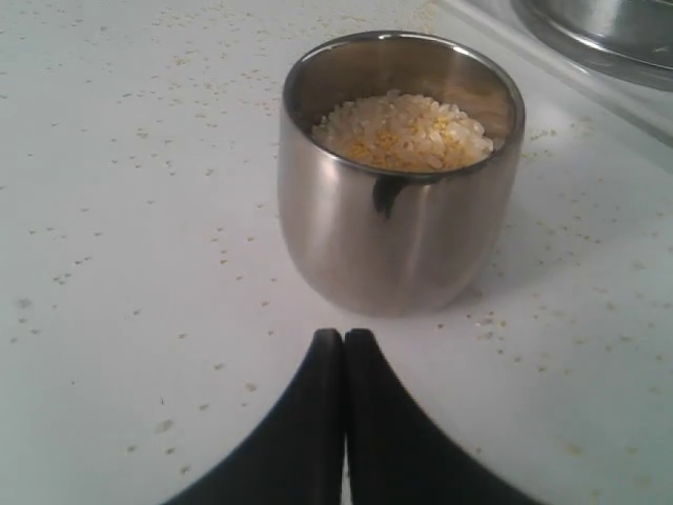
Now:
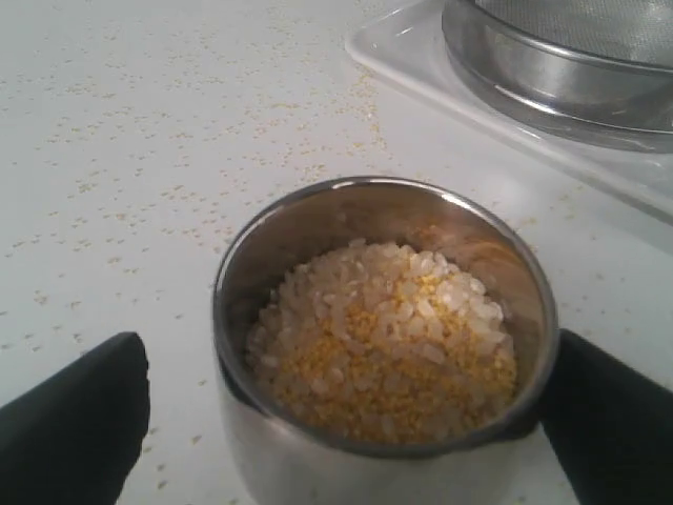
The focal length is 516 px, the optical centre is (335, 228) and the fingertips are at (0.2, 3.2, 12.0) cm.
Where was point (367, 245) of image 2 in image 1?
[400, 95]
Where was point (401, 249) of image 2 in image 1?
[425, 99]
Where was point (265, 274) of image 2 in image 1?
[320, 105]
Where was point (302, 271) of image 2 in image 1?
[348, 106]
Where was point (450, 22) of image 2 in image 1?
out of view
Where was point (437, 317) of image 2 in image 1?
[443, 142]
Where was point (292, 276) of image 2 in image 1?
[340, 108]
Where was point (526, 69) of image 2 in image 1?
[574, 3]
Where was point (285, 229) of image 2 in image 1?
[341, 69]
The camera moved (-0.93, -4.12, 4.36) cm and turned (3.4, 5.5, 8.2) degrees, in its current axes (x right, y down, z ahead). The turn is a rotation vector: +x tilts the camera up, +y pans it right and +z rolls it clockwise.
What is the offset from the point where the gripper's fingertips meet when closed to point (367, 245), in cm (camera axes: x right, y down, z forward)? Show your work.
Same point in image 1: (400, 95)
Lens distortion: small
Without the rotation = (400, 95) rotated by (-3.4, -5.5, -8.2) degrees = (333, 124)
Parallax in y = 124 - 245 = -121 px
Pixels from centre = 124 - 228 = -104 px
Depth = (focal length * move down - pixels from centre * move ahead) / parallax = (516 * (-4.12) - (-104) * 4.36) / (-121) = (-2125.92 - (-453.44)) / (-121) = -1672.48 / (-121) = 13.8 cm
Right of the camera = (x - centre x) * depth / focal length = (367 - 335) * 13.8 / 516 = 0.9 cm
Down from the camera = (y - centre y) * depth / focal length = (245 - 228) * 13.8 / 516 = 0.5 cm
Offset = (right, down, depth) - fingertips = (0.9, 0.5, 13.8) - (0.2, 3.2, 12.0) = (0.7, -2.7, 1.8) cm
Would closing now pinch that exact spot? no
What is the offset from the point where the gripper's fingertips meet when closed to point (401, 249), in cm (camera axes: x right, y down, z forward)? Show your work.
Same point in image 1: (425, 99)
Lens distortion: small
Without the rotation = (425, 99) rotated by (-3.4, -5.5, -8.2) degrees = (357, 124)
Parallax in y = 124 - 249 = -125 px
Pixels from centre = 124 - 228 = -104 px
Depth = (focal length * move down - pixels from centre * move ahead) / parallax = (516 * (-4.12) - (-104) * 4.36) / (-125) = (-2125.92 - (-453.44)) / (-125) = -1672.48 / (-125) = 13.4 cm
Right of the camera = (x - centre x) * depth / focal length = (401 - 335) * 13.4 / 516 = 1.7 cm
Down from the camera = (y - centre y) * depth / focal length = (249 - 228) * 13.4 / 516 = 0.5 cm
Offset = (right, down, depth) - fingertips = (1.7, 0.5, 13.4) - (0.2, 3.2, 12.0) = (1.5, -2.7, 1.4) cm
Would closing now pinch that exact spot? no
